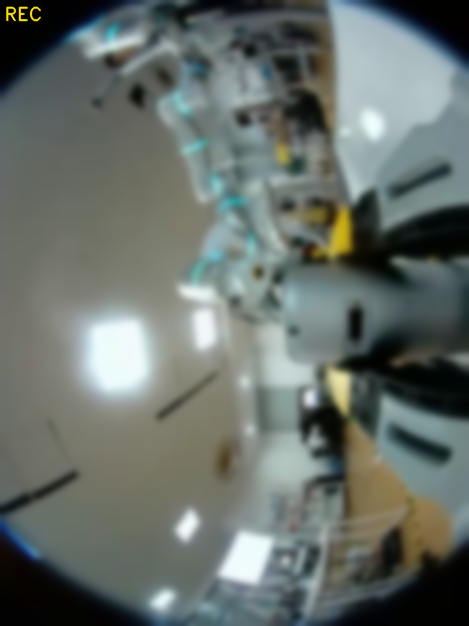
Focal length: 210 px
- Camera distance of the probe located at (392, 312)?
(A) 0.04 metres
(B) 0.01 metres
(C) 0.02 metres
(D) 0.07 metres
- D
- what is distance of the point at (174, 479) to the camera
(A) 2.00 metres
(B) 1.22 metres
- A
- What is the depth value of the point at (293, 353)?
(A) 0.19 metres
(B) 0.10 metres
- B
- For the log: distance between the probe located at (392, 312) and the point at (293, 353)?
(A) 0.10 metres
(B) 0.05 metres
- B
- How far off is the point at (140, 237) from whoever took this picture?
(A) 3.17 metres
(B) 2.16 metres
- B
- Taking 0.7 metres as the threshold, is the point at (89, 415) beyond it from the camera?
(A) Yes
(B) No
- A
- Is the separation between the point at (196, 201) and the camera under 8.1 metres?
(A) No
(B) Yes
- B
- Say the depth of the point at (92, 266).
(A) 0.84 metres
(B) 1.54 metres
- B
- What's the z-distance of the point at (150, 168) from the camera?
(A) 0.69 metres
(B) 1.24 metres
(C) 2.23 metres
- C
